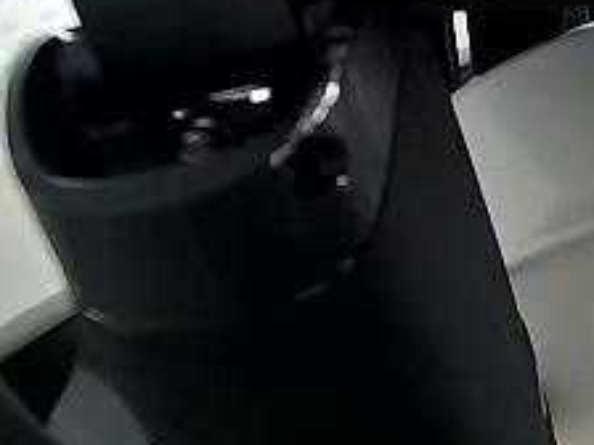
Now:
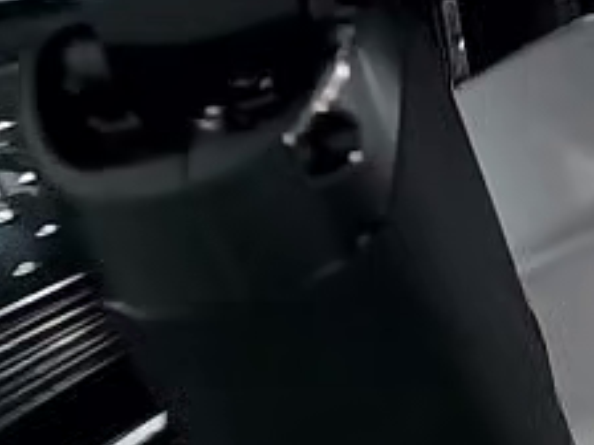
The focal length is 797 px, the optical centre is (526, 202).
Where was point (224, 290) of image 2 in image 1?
on the gripper
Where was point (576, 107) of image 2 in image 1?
moved
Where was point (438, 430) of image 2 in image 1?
on the gripper
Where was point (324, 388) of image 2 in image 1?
on the gripper
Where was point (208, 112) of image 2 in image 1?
on the gripper
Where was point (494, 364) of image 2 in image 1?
on the gripper
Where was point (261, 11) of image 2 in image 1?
on the gripper
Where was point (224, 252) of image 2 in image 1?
on the gripper
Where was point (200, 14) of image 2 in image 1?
on the gripper
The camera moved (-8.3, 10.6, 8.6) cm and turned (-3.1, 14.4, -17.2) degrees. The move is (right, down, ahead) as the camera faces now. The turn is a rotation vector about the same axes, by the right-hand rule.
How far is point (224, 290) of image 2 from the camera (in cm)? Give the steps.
In image 1: it moves with the camera, so can't triangulate
Depth ≈ 6.2 cm
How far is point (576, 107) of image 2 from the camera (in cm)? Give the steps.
In image 1: it moved, so can't triangulate
Depth ≈ 10.2 cm
